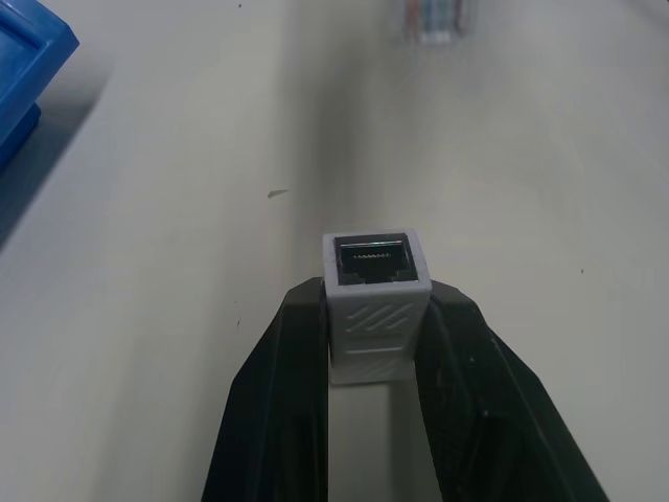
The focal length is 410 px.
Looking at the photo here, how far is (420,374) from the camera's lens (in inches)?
3.37

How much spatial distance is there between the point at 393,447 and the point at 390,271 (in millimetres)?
41

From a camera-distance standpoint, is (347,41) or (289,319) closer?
(289,319)

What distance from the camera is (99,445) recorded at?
99mm

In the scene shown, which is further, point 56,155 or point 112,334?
point 56,155

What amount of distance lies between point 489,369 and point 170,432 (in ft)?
0.255

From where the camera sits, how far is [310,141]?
15.7 centimetres

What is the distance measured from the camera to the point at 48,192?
149mm

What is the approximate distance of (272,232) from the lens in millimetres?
133

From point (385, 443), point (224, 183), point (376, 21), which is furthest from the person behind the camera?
point (376, 21)

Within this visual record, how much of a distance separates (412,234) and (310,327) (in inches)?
1.22

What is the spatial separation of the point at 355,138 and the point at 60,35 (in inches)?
4.25

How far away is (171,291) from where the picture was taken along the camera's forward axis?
12.2cm

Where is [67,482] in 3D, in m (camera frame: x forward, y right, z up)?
(0.095, -0.062, -0.054)

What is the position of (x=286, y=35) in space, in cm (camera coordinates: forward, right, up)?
(19.8, -2.3, 10.6)

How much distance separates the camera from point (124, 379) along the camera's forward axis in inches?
4.25

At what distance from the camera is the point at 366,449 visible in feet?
0.307
